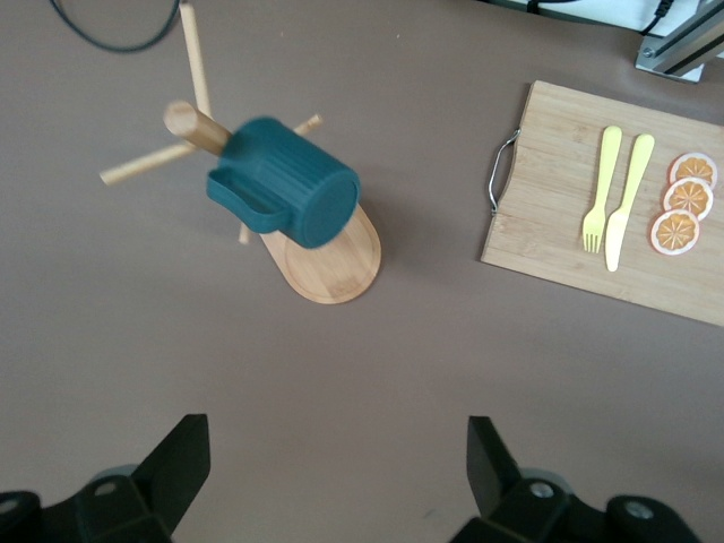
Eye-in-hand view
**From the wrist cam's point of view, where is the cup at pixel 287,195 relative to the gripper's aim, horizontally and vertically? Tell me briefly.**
Approximately 5.0 cm left and 10.9 cm up.

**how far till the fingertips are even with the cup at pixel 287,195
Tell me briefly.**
About 18.4 cm along the axis.

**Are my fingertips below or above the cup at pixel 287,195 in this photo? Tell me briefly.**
The fingertips appear below the cup at pixel 287,195 in the photo.

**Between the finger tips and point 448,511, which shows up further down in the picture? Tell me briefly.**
In the picture, point 448,511 appears further down.

